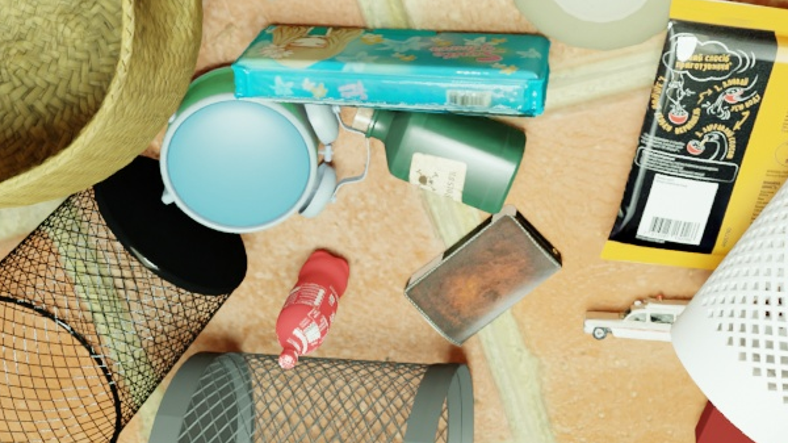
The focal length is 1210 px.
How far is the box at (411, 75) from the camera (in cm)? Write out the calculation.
Endpoints: (232, 63), (549, 75)
Physical size ~ 23.6 cm
Size in pixels = sqrt((549 - 232)**2 + (75 - 63)**2) = 317 px
Depth = focal length * physical size / size in pixels = 1210 * 23.6 / 317 = 90.1 cm
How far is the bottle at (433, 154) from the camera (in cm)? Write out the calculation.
Endpoints: (341, 108), (515, 175)
Physical size ~ 14.4 cm
Size in pixels = sqrt((515 - 341)**2 + (175 - 108)**2) = 186 px
Depth = focal length * physical size / size in pixels = 1210 * 14.4 / 186 = 93.7 cm
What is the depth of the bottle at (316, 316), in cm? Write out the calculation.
Endpoints: (333, 253), (283, 369)
Physical size ~ 10.1 cm
Size in pixels = sqrt((333 - 283)**2 + (369 - 253)**2) = 126 px
Depth = focal length * physical size / size in pixels = 1210 * 10.1 / 126 = 97.0 cm
